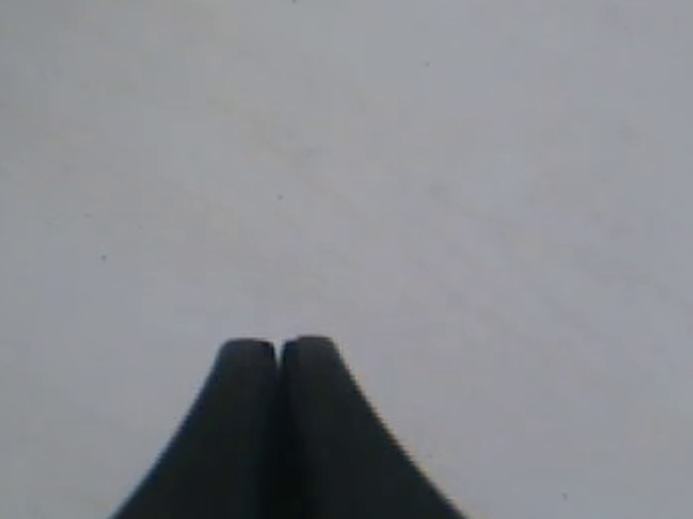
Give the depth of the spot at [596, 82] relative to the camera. 30.1cm.
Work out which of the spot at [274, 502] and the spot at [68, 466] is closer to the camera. The spot at [274, 502].
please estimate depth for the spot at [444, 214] 30.3cm.
